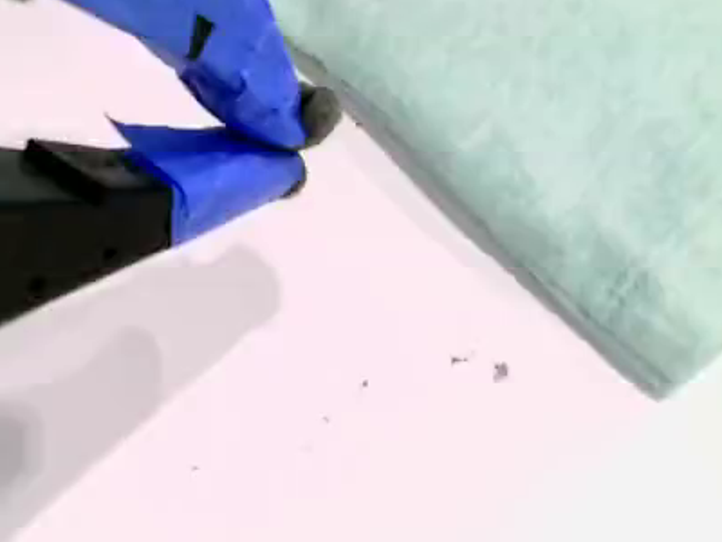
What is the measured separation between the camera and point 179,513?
0.459 ft

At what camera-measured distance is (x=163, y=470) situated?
0.144 m

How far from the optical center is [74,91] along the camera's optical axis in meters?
0.188

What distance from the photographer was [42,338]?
160 millimetres

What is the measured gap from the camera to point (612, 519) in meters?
0.140

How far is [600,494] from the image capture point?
0.466ft

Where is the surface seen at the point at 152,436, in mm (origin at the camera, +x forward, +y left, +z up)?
(149, 38, -33)

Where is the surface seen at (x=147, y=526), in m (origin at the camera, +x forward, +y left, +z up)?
(0.139, 0.036, -0.046)

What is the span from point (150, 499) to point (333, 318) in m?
0.047

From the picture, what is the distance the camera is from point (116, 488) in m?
0.143

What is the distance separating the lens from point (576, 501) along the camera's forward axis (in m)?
0.142

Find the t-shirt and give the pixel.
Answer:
[576, 13]

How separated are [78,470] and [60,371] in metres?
0.023

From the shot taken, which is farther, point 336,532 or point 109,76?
point 109,76

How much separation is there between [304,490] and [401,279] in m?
0.048

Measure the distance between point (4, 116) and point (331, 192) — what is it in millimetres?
82
